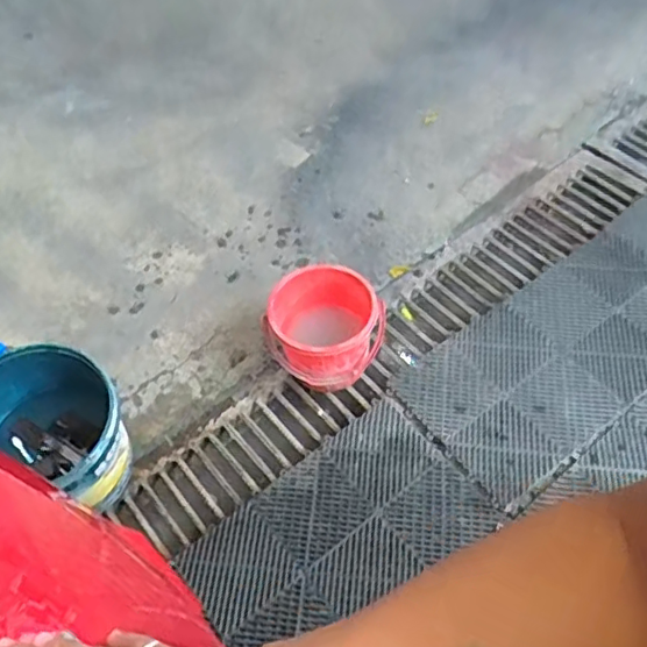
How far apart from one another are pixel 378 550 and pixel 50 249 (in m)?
1.256

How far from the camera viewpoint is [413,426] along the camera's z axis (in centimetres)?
154.0

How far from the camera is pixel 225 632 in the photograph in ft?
4.256

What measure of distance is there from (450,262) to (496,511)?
0.751 meters

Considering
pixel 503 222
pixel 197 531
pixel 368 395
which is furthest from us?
pixel 503 222

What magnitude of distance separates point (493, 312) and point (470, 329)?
0.082m

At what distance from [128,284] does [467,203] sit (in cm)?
103.7

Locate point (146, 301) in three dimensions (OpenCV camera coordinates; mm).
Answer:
(-483, -59, 1812)

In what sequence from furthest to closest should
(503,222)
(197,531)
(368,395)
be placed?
(503,222), (368,395), (197,531)

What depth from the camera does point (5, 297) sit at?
6.027 ft

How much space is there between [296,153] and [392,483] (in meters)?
1.170

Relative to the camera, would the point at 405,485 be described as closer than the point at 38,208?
Yes

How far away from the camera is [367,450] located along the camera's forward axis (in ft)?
4.931

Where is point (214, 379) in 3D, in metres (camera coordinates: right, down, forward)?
(-0.271, 0.141, 1.659)

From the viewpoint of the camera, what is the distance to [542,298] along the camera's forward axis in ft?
5.672

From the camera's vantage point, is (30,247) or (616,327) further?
(30,247)

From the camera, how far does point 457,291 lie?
182.8cm

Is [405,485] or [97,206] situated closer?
[405,485]

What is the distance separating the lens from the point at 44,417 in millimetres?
1423

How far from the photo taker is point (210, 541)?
4.618 ft

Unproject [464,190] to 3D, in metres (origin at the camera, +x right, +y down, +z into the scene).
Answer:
(0.441, -0.416, 2.076)

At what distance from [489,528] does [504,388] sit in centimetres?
33.5

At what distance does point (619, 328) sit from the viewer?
66.53 inches
